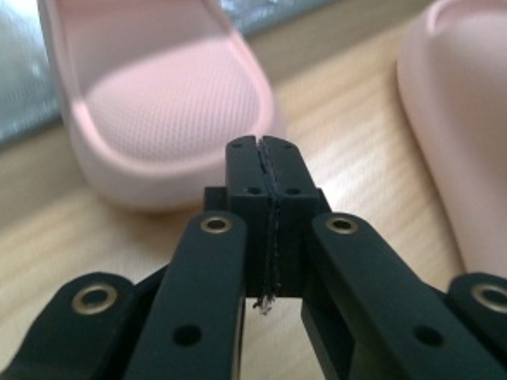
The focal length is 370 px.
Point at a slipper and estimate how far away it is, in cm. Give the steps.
Pixel: (165, 93)
Opposite edges: (66, 100), (245, 44)
Size in pixels = √((245 − 66)² + (100 − 44)²) = 188 px
True size ≈ 8.1 cm
Distance = focal length × true size / size in pixels = 370 × 8.1 / 188 = 15.9 cm
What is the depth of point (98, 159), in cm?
13.6
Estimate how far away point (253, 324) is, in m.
0.144
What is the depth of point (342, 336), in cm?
6.9
